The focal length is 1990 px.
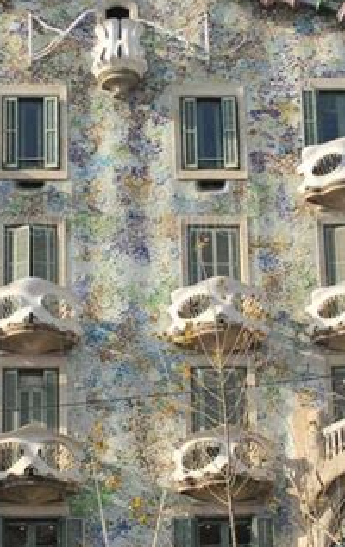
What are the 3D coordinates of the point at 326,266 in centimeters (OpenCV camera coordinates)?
(280, -13, 3624)

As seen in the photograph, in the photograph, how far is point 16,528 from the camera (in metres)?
34.0

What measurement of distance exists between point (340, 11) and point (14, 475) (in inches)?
439

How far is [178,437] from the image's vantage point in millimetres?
34767

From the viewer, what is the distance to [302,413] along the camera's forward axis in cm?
3502

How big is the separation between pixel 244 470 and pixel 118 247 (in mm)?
4953

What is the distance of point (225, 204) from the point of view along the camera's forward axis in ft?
120

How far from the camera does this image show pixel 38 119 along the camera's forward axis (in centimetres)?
3704

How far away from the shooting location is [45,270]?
117ft

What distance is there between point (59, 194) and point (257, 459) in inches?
245

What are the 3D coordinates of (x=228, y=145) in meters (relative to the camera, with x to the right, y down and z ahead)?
(1.04, -2.38, 37.01)

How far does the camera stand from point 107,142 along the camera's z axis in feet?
121

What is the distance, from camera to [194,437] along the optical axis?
34181mm

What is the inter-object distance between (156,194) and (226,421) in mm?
5181

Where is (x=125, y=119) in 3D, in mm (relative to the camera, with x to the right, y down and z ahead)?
(-887, -2874, 37137)

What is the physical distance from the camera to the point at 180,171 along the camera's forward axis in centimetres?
3671

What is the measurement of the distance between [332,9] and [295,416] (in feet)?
26.9

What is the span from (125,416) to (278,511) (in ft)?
10.2
